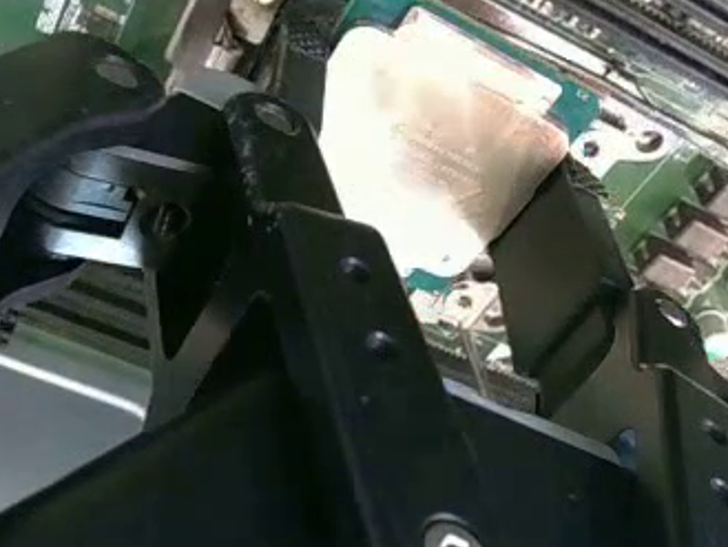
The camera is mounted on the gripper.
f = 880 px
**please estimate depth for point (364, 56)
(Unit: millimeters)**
~131 millimeters

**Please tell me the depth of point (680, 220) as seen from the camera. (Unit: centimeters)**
~18.3 centimeters

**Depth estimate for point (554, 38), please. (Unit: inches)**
~6.2 inches

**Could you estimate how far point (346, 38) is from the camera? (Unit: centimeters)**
~13.0 centimeters

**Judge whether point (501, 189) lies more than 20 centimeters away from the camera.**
No

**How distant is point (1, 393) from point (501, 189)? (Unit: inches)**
~5.1 inches

